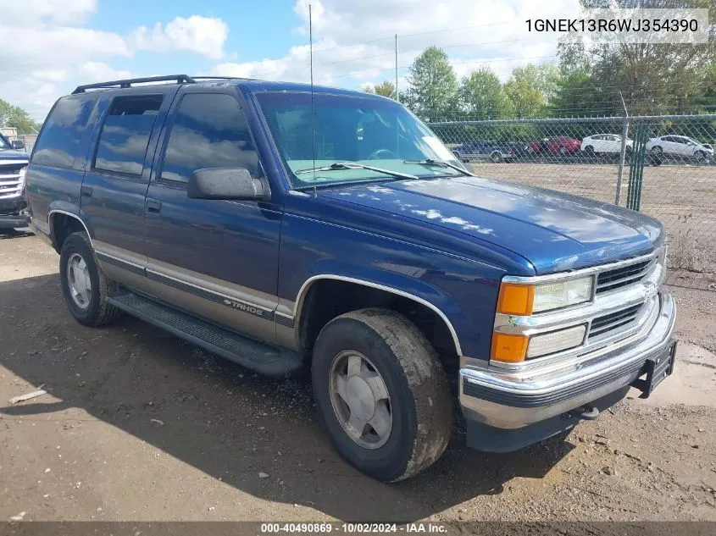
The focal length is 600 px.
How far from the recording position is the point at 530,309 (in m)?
2.48

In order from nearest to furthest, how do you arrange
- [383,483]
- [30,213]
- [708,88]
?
[383,483], [30,213], [708,88]

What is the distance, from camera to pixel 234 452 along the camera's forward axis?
3.36 meters

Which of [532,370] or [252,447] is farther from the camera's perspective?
[252,447]

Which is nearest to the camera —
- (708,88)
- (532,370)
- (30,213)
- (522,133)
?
(532,370)

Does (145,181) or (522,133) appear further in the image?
(522,133)

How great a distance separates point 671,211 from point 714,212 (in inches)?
44.7

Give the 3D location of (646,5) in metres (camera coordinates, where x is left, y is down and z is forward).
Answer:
(-16.46, -15.01, 34.00)

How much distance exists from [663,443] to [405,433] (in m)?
1.71

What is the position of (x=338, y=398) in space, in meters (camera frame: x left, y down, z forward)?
(0.11, 0.71, 3.26)

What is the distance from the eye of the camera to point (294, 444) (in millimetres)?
3451

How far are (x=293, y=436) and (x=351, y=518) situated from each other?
835mm

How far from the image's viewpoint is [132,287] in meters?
4.78

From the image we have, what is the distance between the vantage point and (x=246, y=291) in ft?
11.8

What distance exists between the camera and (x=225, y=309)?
379cm

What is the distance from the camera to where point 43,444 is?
3471mm

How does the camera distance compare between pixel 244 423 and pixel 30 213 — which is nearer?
pixel 244 423

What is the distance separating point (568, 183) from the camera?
11320 millimetres

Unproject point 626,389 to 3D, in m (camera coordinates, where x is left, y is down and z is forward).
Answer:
(-1.37, 0.62, 3.04)

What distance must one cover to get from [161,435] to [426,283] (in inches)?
77.1

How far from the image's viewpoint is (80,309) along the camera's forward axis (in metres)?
5.41

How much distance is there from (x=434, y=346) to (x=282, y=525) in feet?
3.71

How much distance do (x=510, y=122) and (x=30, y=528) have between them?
6301 mm
